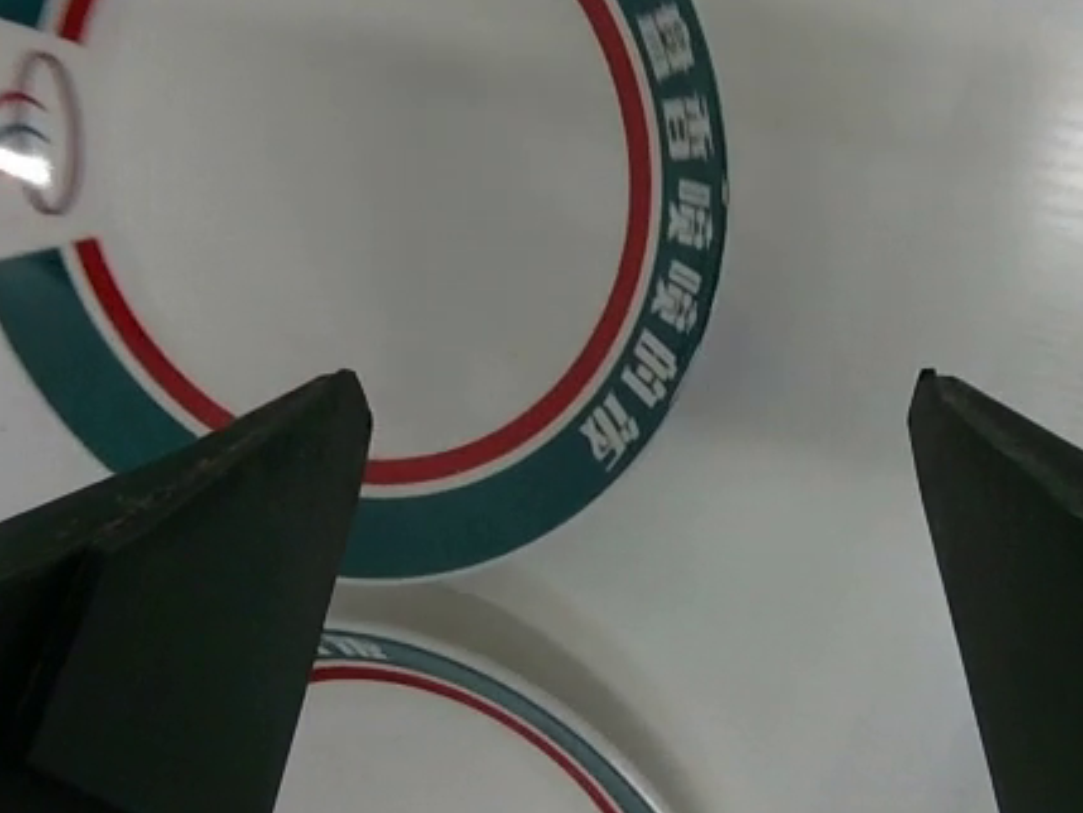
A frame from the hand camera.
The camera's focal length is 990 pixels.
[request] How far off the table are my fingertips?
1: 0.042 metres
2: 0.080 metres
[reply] 2
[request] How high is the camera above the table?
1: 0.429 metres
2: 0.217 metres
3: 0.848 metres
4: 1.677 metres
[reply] 2
